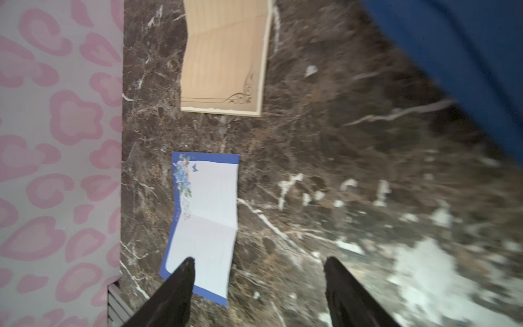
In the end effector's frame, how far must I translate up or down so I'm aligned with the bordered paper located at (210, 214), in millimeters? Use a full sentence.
The up/down move of the end effector in its own frame that lines it up with the bordered paper located at (210, 214) is 78 mm down.
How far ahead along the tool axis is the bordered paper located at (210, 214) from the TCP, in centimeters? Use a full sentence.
Along where the gripper points, the separation between its tips and the bordered paper located at (210, 214) is 13 cm.
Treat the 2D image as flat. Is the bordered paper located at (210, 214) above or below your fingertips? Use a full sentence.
The bordered paper located at (210, 214) appears above the fingertips in the 2D image.
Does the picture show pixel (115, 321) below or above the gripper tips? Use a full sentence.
In the picture, pixel (115, 321) is below the gripper tips.
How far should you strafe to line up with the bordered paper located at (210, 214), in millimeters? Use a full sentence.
The left-right offset of the bordered paper located at (210, 214) with respect to the end effector is 68 mm to the left.
